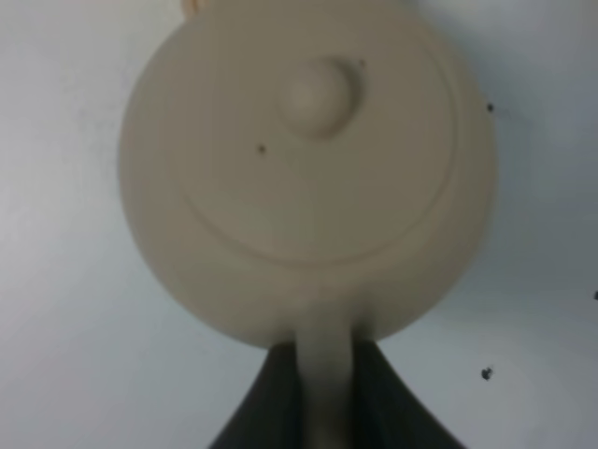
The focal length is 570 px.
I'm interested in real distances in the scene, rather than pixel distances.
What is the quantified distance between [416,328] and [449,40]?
12.3cm

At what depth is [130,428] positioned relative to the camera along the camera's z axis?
0.827 ft

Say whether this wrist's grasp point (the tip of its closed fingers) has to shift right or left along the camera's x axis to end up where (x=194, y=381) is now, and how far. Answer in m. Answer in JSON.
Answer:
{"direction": "left", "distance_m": 0.049}

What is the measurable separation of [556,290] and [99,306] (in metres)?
0.199

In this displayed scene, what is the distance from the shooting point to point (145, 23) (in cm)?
22.9

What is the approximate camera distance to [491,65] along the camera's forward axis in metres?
0.240

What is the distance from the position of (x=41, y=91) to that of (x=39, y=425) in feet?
0.467

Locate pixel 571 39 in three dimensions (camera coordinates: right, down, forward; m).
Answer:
(0.113, -0.078, 0.241)

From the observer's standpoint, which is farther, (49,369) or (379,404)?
(49,369)

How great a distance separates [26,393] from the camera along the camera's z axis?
24.8 centimetres

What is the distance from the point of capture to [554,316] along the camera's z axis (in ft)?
0.840

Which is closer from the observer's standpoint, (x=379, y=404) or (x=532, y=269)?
(x=379, y=404)

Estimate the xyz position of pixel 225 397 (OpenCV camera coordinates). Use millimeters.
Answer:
(-33, 76, 252)

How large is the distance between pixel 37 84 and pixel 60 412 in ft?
0.456

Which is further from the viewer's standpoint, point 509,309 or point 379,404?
point 509,309

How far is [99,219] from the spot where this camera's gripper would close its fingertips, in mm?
150

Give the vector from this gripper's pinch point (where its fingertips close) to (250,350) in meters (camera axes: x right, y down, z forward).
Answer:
(-0.024, 0.025, 0.129)

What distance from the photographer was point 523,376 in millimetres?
259

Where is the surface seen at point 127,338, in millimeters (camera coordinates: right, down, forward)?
(-75, 48, 246)

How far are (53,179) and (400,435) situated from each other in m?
0.199

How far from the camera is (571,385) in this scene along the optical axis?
26.1 cm

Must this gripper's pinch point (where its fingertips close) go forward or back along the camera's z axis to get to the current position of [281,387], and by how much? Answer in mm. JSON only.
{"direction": "back", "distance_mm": 24}

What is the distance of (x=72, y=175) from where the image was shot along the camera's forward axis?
9.28 inches

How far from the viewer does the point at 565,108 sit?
24.5 centimetres
